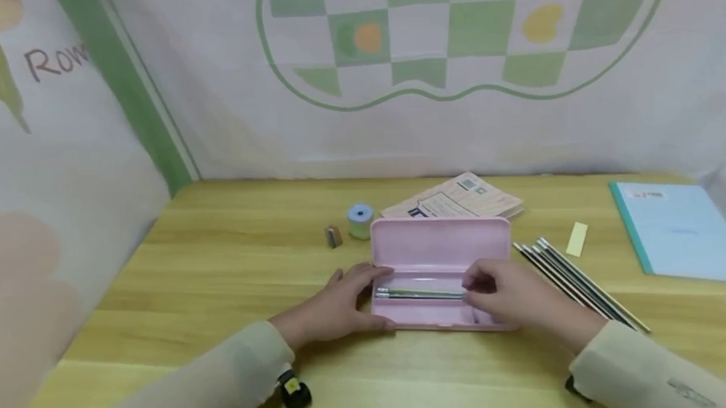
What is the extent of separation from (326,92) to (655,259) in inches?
22.59

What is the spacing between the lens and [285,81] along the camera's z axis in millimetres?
599

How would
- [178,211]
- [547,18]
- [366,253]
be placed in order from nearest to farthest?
[547,18] < [366,253] < [178,211]

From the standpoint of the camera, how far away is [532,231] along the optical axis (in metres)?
0.642

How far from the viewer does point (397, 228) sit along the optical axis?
1.921 ft

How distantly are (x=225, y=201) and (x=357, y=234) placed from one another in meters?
0.297

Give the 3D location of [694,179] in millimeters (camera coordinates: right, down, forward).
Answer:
(585, -47, 672)

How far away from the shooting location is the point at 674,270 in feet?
1.860

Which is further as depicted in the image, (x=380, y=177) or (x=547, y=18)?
(x=380, y=177)

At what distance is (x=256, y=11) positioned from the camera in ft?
1.689

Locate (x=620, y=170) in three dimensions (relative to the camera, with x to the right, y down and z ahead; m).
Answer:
(0.479, -0.070, 0.706)

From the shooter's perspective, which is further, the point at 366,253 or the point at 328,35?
the point at 366,253

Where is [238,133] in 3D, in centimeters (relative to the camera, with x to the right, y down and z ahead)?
(-22.4, -14.1, 68.3)

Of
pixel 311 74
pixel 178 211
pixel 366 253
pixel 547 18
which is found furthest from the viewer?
pixel 178 211

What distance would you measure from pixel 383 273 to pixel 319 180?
315 millimetres

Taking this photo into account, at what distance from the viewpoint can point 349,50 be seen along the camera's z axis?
550 millimetres

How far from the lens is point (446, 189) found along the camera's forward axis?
2.396 feet

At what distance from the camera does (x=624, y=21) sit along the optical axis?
496mm

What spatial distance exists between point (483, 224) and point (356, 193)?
0.948 ft

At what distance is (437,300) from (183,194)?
561 millimetres

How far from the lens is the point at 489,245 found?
57.3 centimetres

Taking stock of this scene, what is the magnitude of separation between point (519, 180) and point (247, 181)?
559mm

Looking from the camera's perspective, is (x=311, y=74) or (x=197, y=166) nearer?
(x=311, y=74)
